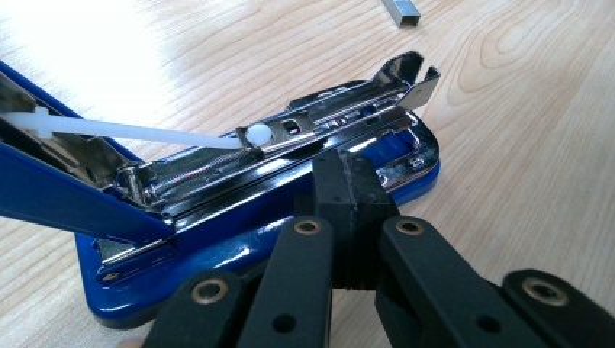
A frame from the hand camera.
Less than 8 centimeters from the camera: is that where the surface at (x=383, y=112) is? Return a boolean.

false

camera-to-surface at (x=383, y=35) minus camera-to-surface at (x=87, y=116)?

How much farther the surface at (x=383, y=35) is than the surface at (x=87, y=116) from the camera: 5.3 centimeters.

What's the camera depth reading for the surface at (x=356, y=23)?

Seen from the camera, the surface at (x=356, y=23) lies at a depth of 19.8 centimeters.

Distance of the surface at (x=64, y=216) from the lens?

The distance from the camera to the surface at (x=64, y=216) is 7.0 centimeters.

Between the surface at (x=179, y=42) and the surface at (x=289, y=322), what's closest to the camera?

Comparing the surface at (x=179, y=42) with the surface at (x=289, y=322), the nearer to the camera is the surface at (x=289, y=322).

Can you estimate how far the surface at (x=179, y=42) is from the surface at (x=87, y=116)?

Going straight from the surface at (x=87, y=116) to the surface at (x=179, y=42) covers 6.5 centimeters.

